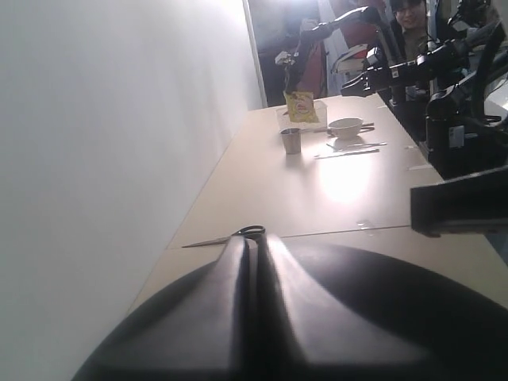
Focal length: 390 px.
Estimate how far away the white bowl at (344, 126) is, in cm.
127.1
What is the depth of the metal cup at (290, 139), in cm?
130.5
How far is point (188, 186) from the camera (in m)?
0.995
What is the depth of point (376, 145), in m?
1.177
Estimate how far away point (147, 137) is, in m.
0.809
